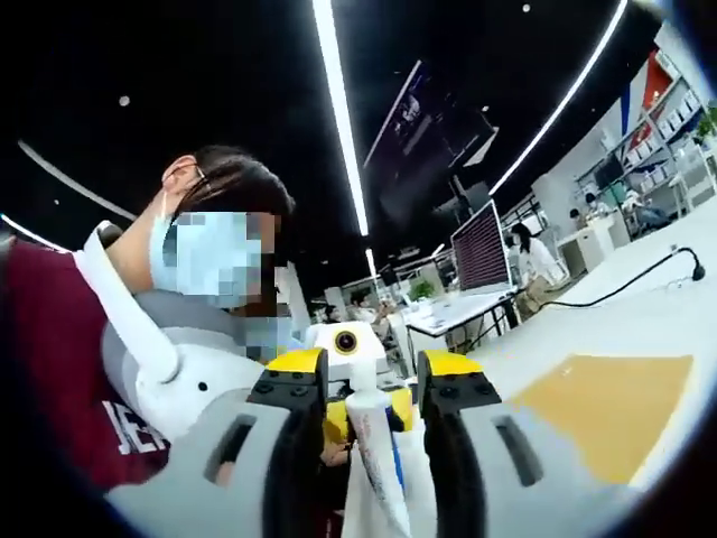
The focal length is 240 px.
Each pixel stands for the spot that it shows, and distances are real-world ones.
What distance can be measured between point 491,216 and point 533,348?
15.14 inches

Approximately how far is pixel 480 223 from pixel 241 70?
7.371ft

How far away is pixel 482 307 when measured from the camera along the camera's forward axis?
0.547 metres

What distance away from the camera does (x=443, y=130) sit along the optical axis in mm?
643

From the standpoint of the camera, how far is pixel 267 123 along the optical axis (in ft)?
6.882

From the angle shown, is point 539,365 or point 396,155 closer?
point 539,365

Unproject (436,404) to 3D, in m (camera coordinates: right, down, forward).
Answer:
(0.023, 0.050, 0.064)

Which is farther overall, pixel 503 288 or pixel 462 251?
pixel 462 251

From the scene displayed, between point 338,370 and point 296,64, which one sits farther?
point 296,64

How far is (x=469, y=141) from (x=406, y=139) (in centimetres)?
28.7

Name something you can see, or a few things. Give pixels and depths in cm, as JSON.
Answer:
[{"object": "tube", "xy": [378, 448], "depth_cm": 9.0}]

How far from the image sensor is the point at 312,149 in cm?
264.0

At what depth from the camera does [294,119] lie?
2.156 m

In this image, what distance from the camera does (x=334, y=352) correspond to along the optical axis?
213 mm

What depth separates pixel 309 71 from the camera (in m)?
1.665

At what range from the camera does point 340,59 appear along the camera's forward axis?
4.522 feet

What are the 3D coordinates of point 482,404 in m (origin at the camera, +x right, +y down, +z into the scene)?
(0.038, 0.050, 0.060)

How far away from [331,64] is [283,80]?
577 millimetres
